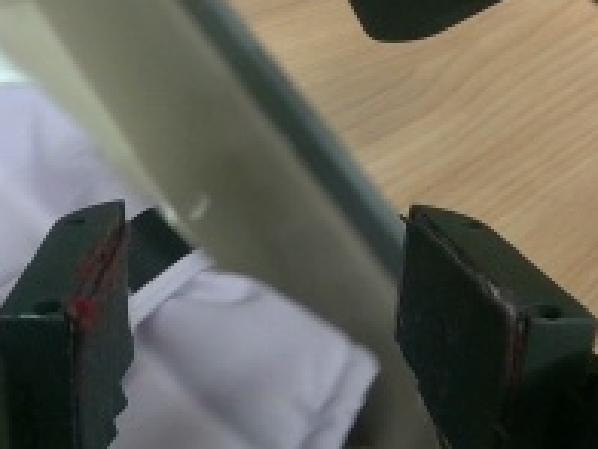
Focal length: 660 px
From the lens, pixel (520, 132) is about 31.3 centimetres away.
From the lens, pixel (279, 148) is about 17.3 centimetres away.
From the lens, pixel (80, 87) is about 24.9 centimetres away.
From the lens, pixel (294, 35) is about 30.1 centimetres away.
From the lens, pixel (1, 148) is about 16.3 centimetres away.
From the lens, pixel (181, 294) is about 15.3 centimetres away.
